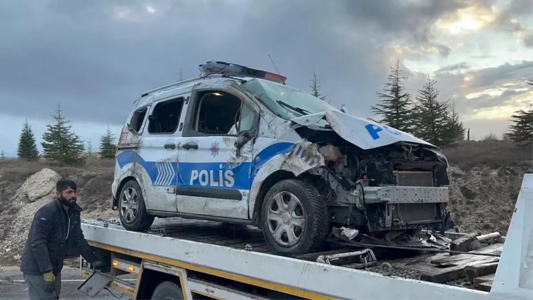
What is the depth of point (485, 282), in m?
2.729
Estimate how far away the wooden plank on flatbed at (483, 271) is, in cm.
302.1
